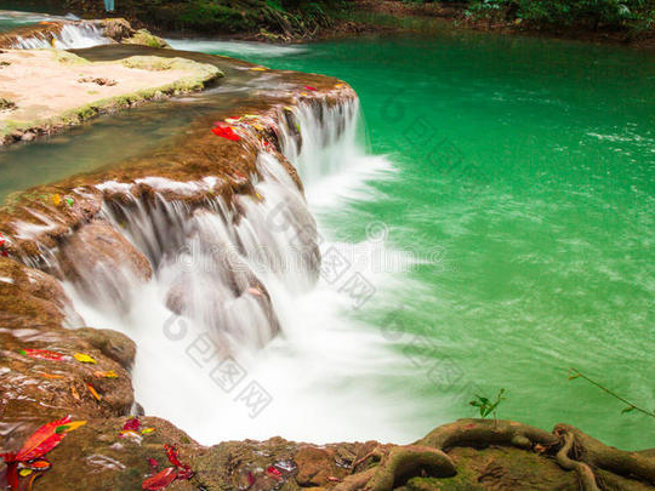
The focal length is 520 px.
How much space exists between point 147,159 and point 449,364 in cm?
339

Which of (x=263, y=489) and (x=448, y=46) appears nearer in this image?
(x=263, y=489)

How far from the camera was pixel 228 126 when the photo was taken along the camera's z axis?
237 inches

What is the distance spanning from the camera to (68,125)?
18.9 ft

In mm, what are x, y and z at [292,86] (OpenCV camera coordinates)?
(-557, -2553, 8303)

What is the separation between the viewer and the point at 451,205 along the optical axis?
26.6 ft

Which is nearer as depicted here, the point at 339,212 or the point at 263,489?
the point at 263,489

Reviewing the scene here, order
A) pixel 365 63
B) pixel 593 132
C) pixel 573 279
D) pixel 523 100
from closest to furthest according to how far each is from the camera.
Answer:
pixel 573 279, pixel 593 132, pixel 523 100, pixel 365 63

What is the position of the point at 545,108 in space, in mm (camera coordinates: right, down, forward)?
(5606, -3532, 13437)

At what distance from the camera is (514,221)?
7.63 m

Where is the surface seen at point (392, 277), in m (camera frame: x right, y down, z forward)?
(0.77, 0.38, 6.19)

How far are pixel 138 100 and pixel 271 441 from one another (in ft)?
18.9

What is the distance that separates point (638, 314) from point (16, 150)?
21.6ft

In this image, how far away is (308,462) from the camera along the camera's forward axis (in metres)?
2.13

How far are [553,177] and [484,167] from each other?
1.21 metres

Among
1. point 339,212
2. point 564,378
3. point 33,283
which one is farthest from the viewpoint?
point 339,212

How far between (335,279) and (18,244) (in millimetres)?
3452

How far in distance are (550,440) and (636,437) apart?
2.32 metres

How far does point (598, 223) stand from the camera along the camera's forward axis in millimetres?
7572

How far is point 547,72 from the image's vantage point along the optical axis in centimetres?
1761

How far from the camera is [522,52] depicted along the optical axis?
68.1ft

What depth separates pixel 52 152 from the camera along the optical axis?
16.6 ft

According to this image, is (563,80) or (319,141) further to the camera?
(563,80)
